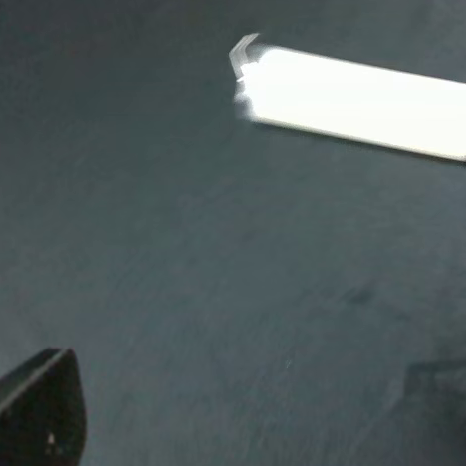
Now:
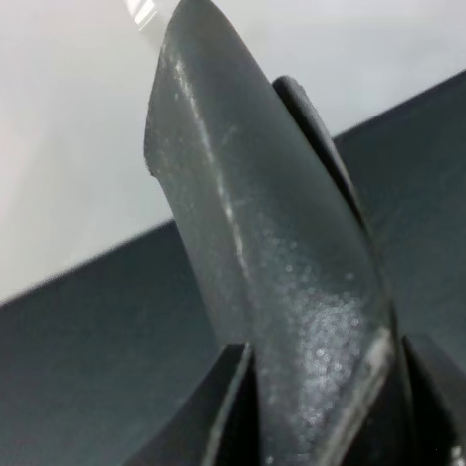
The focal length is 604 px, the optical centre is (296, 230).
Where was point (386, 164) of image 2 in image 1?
out of view
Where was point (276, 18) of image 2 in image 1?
out of view
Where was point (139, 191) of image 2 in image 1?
out of view
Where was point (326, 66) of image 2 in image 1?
out of view
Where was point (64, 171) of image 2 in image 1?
out of view
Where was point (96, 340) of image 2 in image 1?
out of view
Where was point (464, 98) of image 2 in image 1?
out of view
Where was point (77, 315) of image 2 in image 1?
out of view
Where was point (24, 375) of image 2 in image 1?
out of view
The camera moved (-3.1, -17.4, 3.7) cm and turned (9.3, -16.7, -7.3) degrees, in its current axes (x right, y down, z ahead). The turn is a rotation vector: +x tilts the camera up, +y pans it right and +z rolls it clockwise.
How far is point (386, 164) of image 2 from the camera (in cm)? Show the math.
Match in image 1: out of view, so can't triangulate
Depth ≈ 52.3 cm
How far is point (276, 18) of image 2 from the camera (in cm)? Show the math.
Match in image 1: out of view, so can't triangulate
Depth ≈ 47.5 cm
